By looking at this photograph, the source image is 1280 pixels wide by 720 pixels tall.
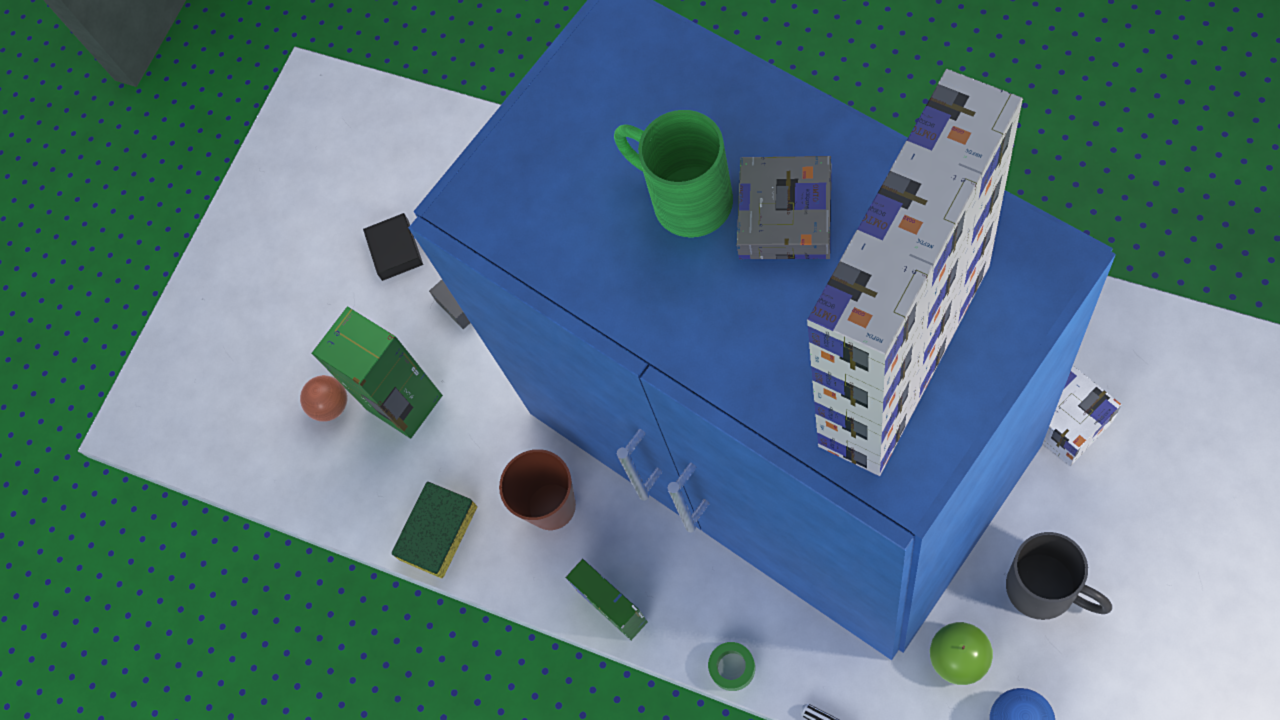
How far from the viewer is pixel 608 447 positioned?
1558 millimetres

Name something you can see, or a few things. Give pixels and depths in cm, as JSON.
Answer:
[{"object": "cup", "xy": [538, 489], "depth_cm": 167.8}, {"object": "mug", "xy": [1051, 578], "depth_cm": 155.6}]

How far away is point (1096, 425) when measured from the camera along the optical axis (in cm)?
155.1

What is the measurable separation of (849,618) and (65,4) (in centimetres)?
184.0

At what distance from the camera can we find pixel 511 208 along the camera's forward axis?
1243 millimetres

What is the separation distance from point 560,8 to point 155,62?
2.653 feet

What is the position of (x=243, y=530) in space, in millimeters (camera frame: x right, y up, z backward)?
(-670, -288, -2397)

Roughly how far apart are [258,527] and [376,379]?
926 millimetres

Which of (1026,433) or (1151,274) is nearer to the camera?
(1026,433)

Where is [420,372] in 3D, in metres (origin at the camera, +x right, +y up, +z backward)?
(-0.257, -0.015, -1.661)

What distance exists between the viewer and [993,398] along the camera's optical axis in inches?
44.03

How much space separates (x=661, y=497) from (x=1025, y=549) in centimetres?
40.3

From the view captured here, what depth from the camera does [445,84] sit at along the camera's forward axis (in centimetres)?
266.6

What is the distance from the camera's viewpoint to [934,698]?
1531 millimetres

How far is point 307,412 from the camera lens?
5.638 ft

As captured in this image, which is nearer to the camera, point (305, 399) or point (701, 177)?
point (701, 177)

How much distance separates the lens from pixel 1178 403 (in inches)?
63.39

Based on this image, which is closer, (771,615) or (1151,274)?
(771,615)
